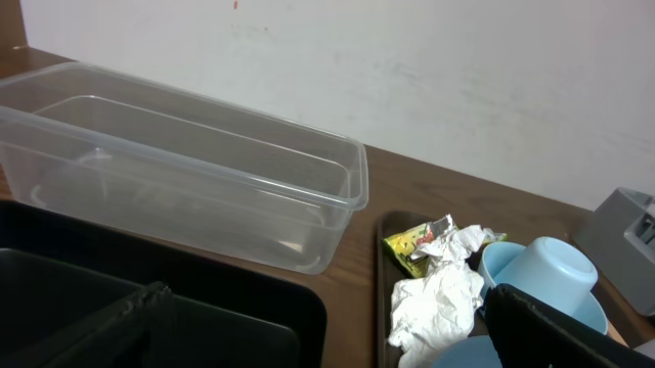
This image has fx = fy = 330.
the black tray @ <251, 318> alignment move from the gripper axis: left: 61 mm, then down: 139 mm
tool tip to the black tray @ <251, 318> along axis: 118 mm
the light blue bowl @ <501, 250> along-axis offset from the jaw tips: 210 mm
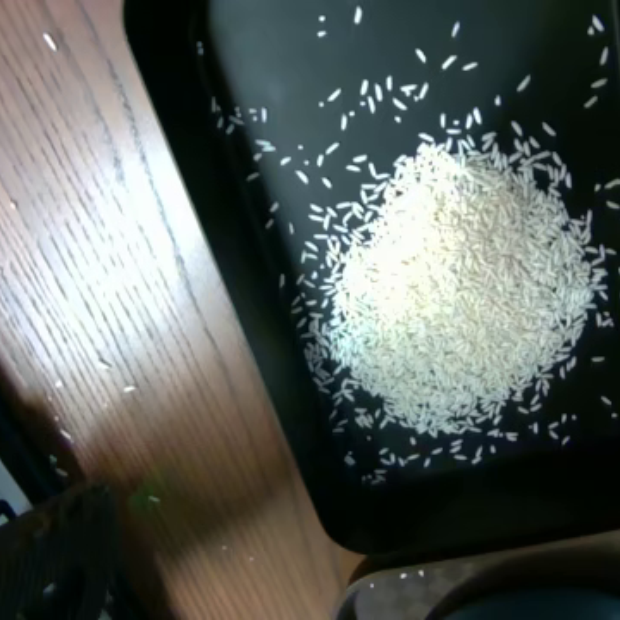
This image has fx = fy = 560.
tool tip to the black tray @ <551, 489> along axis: 154 mm
